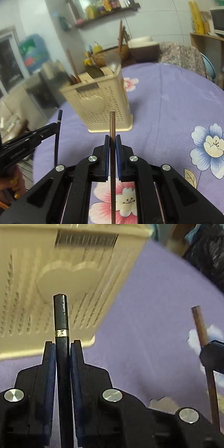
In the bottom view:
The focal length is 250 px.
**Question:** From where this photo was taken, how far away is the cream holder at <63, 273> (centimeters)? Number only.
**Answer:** 18.7

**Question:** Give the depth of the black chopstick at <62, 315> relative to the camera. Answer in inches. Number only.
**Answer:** 4.7

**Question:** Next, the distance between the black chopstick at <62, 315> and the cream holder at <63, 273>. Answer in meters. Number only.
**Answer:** 0.080

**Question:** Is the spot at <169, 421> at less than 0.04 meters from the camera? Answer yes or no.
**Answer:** No

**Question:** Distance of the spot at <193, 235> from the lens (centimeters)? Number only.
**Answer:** 83.5

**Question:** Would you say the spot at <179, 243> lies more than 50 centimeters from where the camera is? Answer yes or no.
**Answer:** Yes

